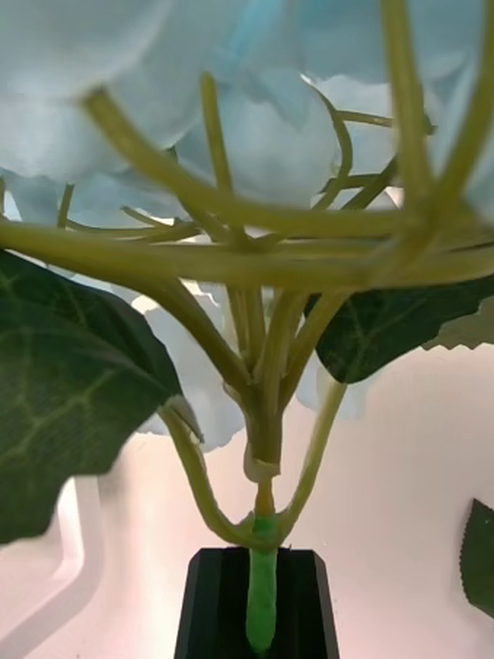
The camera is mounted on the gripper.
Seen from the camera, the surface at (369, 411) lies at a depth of 324 millimeters.
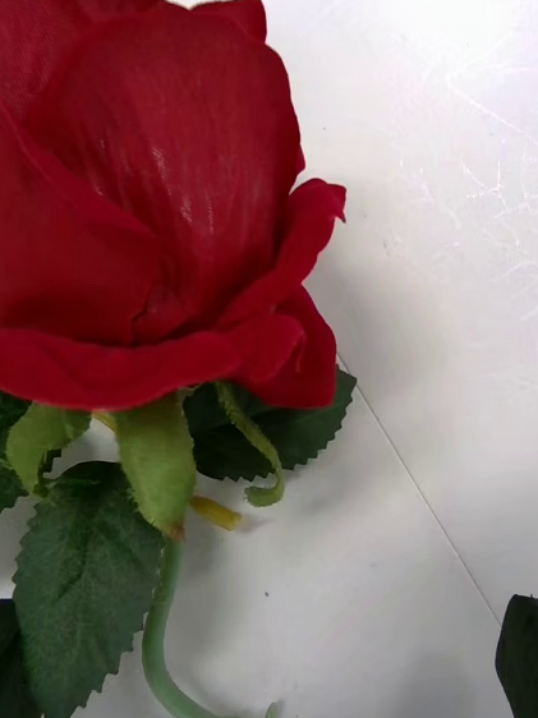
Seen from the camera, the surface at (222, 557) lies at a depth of 117 millimeters.
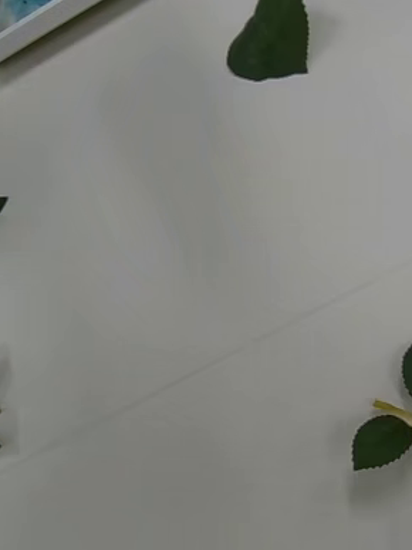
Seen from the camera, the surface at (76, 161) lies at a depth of 566 millimeters.
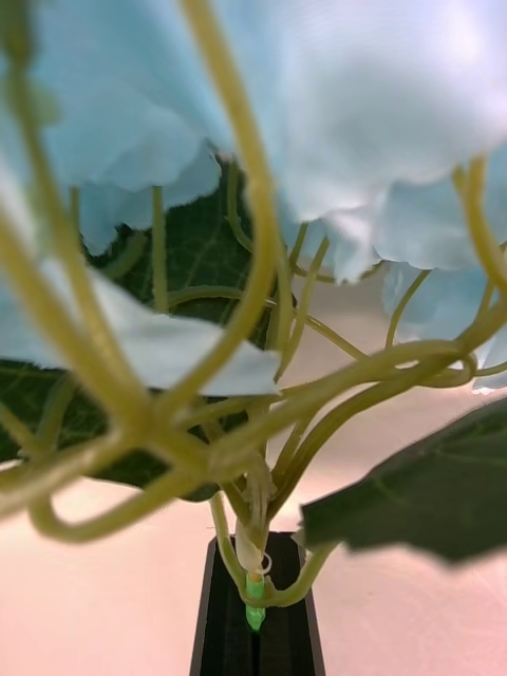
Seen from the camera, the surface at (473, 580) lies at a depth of 115 millimeters.
